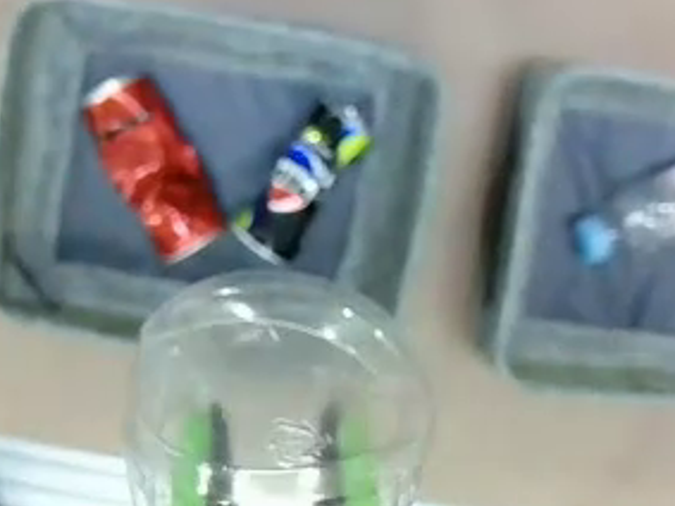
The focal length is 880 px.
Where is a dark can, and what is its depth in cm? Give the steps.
Location: (337, 137)
Endpoints: (255, 251), (356, 109)
Span in pixels = √((356 - 255)² + (251 - 109)²) = 174 px
True span ≈ 11.5 cm
Distance from the camera = focal length × true span / span in pixels = 880 × 11.5 / 174 = 58.2 cm
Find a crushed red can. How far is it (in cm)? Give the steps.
Location: (151, 165)
Endpoints: (102, 82), (202, 247)
Span in pixels = √((202 - 102)² + (247 - 82)²) = 193 px
True span ≈ 12.9 cm
Distance from the camera = focal length × true span / span in pixels = 880 × 12.9 / 193 = 58.8 cm
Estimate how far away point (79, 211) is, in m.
0.632
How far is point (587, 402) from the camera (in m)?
0.650
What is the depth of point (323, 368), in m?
0.127
